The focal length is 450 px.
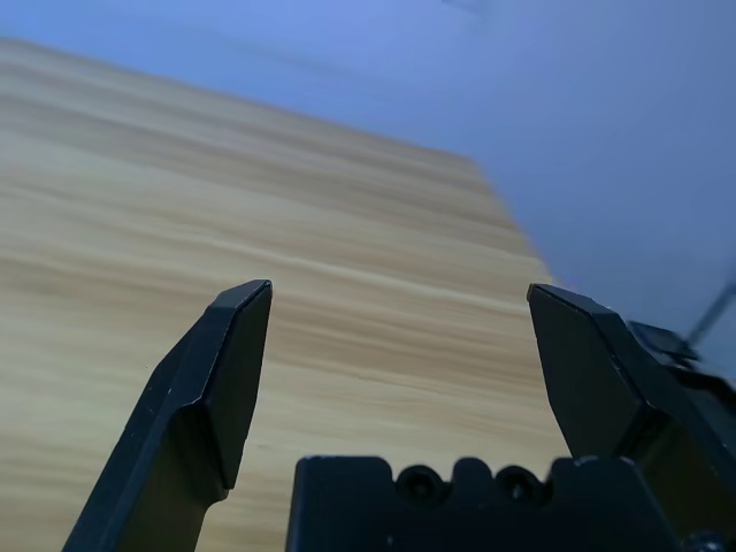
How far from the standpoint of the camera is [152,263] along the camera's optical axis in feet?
1.20

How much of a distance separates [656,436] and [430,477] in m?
0.05

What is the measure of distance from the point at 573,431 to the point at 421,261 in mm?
381

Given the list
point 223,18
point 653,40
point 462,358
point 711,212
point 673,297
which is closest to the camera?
point 462,358

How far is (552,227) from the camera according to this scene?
3.462 feet

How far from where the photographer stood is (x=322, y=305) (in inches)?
14.92

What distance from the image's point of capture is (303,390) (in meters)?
0.29

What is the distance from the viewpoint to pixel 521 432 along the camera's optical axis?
12.07 inches

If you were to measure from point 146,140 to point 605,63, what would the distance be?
83.7 cm

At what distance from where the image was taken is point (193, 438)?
0.08 m

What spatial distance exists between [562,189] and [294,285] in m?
0.82

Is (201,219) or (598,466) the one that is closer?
(598,466)

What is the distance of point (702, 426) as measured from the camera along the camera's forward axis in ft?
0.25

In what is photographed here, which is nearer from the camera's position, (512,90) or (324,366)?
(324,366)

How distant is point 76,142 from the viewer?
48.9cm

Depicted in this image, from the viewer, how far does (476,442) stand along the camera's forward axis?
11.49 inches

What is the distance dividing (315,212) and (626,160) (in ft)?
2.67

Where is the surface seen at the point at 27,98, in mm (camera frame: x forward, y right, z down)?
(549, -408, -217)

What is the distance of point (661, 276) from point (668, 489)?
4.344 feet

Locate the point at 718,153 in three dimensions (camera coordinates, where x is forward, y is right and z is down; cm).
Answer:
(99.8, 79.6, -27.2)

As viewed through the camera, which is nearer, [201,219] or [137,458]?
[137,458]

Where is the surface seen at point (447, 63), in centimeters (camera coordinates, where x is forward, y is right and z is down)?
(82.9, 16.0, -38.9)

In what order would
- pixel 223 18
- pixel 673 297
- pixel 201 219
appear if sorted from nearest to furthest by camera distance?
pixel 201 219, pixel 223 18, pixel 673 297
